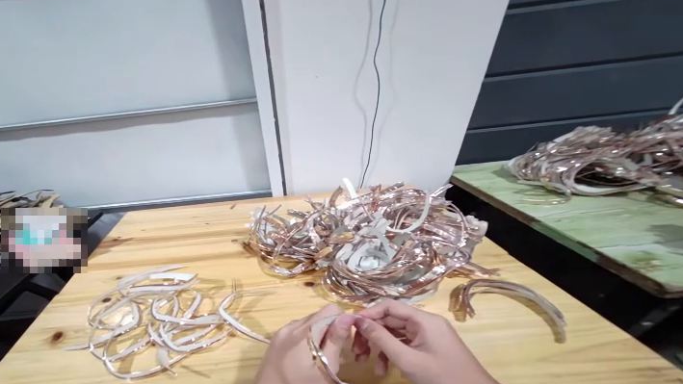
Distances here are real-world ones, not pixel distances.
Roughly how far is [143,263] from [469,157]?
111.9 cm

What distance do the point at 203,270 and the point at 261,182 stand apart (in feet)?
1.347

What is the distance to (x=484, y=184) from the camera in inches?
33.45

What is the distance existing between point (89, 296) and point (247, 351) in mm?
311

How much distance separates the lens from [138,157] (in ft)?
2.926

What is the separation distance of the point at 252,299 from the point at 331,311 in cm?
20.6

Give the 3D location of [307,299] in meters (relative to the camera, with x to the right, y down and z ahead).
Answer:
(-0.047, 0.213, 0.425)

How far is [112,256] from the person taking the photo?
52.1 cm

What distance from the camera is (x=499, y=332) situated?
393 millimetres

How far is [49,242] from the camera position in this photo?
511mm

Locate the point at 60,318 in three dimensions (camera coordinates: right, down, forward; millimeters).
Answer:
(-418, 248, 337)

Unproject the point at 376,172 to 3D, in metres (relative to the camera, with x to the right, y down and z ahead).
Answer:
(0.084, -0.063, 0.881)

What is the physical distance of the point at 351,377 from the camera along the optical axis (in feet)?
0.967

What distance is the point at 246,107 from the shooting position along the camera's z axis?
28.18 inches

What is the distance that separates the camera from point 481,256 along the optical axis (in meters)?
0.559

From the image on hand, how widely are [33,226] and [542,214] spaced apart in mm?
1046

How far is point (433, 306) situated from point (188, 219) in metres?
0.576

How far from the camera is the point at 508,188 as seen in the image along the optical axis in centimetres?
81.6
